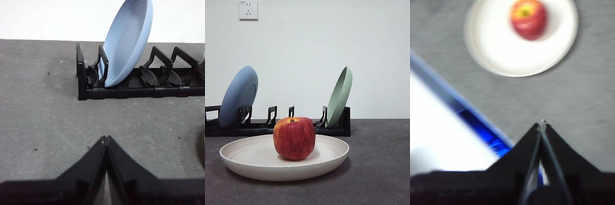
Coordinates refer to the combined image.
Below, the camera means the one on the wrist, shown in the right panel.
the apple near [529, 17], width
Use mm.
67mm

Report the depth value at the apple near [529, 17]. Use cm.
37.8cm

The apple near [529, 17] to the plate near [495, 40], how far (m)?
0.093m

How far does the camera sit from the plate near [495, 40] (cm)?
43.5cm

